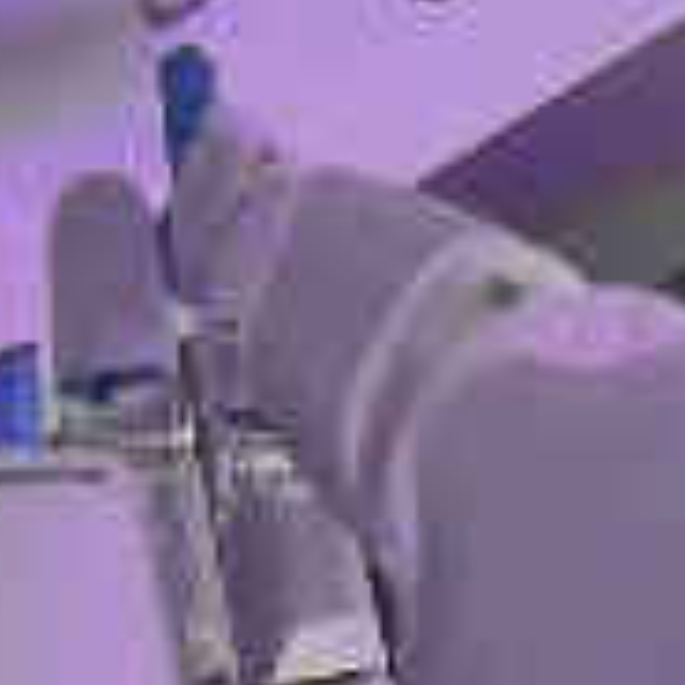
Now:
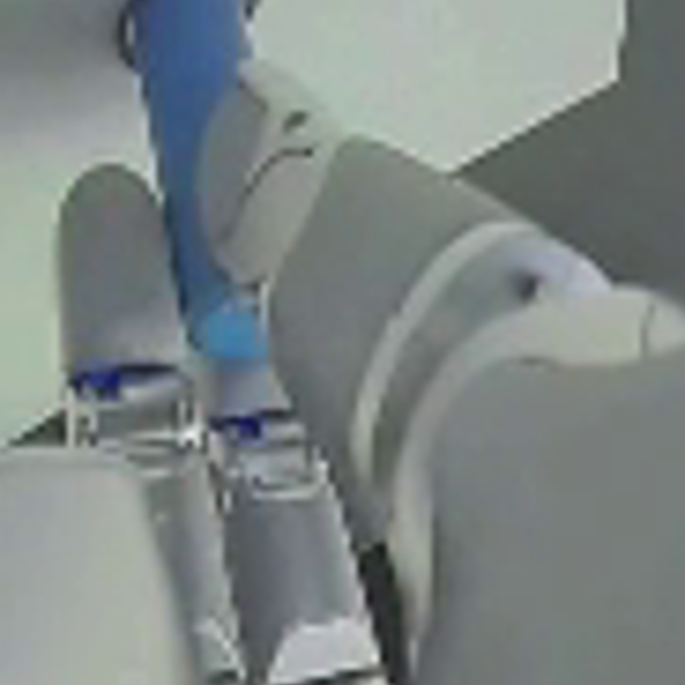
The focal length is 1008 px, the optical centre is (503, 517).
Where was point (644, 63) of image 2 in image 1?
out of view
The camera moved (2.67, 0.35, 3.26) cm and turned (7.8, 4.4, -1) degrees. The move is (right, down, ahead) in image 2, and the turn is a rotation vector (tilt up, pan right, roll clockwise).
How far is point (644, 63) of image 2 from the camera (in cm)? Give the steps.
In image 1: out of view, so can't triangulate
Depth by eye ≈ 24.7 cm
